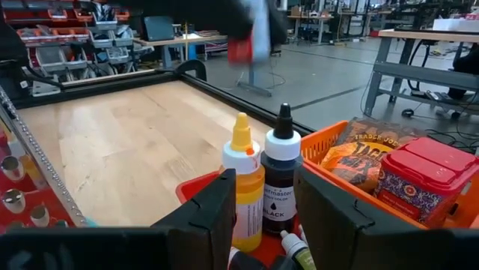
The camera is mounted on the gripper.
In the photo, the orange basket at pixel x=352, y=160 appears, relative to the yellow bottle at pixel x=243, y=184, more to the right.
the depth move for the yellow bottle at pixel x=243, y=184 to reach the orange basket at pixel x=352, y=160, relative to the camera, is farther
The vertical direction in the image that takes the gripper toward the yellow bottle at pixel x=243, y=184 is down.
